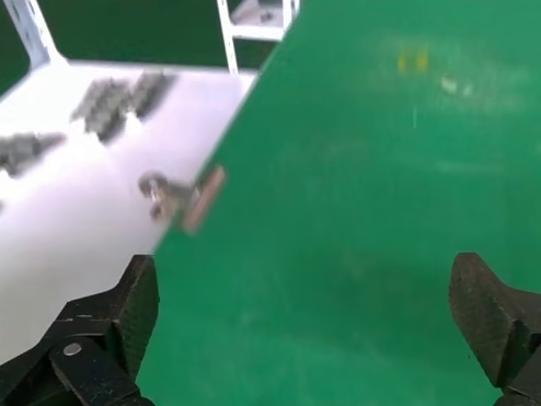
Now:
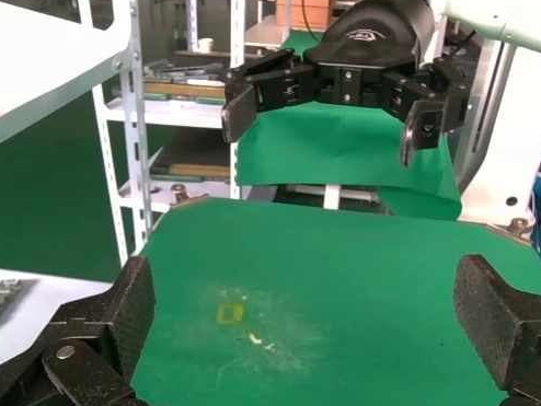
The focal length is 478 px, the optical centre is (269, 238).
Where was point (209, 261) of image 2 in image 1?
[373, 16]
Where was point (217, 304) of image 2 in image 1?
[396, 55]
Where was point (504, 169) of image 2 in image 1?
out of view
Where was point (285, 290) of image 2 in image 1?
[473, 36]
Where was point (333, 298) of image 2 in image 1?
[538, 39]
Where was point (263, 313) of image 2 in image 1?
[452, 61]
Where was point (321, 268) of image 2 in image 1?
[515, 12]
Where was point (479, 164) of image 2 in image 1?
out of view
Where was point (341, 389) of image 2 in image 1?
out of view
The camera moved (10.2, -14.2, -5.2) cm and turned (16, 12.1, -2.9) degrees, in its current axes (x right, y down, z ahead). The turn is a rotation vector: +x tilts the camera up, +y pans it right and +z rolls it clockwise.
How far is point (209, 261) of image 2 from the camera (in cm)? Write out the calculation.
In image 1: (373, 16)
Lens distortion: small
Corrected for the turn = (373, 16) rotated by (-16, -12.1, 2.9) degrees = (273, 169)
Disparity in y = 169 - 261 = -92 px
Pixels from centre = 169 - 238 = -69 px
Depth = (focal length * move down - pixels from centre * move ahead) / disparity = (478 * (-14.2) - (-69) * (-5.2)) / (-92) = (-6787.6 - 358.8) / (-92) = -7146.4 / (-92) = 77.7 cm
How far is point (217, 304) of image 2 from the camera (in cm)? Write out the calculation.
In image 1: (396, 55)
Lens distortion: small
Corrected for the turn = (396, 55) rotated by (-16, -12.1, 2.9) degrees = (292, 204)
Disparity in y = 204 - 304 = -100 px
Pixels from centre = 204 - 238 = -34 px
Depth = (focal length * move down - pixels from centre * move ahead) / disparity = (478 * (-14.2) - (-34) * (-5.2)) / (-100) = (-6787.6 - 176.8) / (-100) = -6964.4 / (-100) = 69.6 cm
